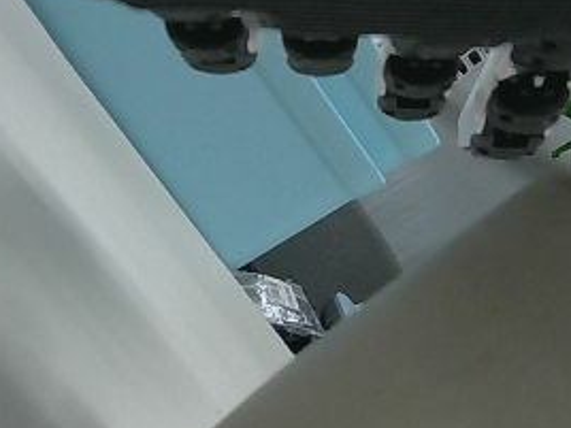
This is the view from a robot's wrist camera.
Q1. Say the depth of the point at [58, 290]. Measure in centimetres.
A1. 25.7

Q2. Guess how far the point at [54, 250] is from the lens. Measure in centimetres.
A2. 27.4

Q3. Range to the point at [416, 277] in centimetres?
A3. 13.6

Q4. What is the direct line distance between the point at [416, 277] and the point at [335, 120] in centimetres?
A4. 33.2

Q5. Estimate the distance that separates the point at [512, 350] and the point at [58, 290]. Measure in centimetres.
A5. 16.2

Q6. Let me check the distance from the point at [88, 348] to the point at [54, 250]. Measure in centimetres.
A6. 3.7

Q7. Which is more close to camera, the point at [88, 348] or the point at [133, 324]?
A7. point at [88, 348]

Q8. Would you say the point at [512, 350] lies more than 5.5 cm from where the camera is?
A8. Yes.

